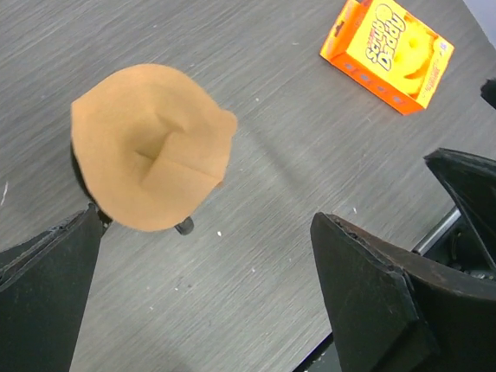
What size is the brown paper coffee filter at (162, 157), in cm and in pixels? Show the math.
Physical size: about 10.3 cm
Endpoints: (91, 90), (205, 197)
Apparent size = sqrt((205 - 91)^2 + (197 - 90)^2) = 156 px
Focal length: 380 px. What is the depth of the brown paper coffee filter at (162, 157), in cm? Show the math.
Distance = focal length * physical size / apparent size = 380 * 10.3 / 156 = 25.1 cm
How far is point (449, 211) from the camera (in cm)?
52.9
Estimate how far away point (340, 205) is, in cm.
49.0
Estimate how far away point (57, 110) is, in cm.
41.8
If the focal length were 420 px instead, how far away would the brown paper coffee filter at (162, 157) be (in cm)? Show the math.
Distance = focal length * physical size / apparent size = 420 * 10.3 / 156 = 27.7 cm
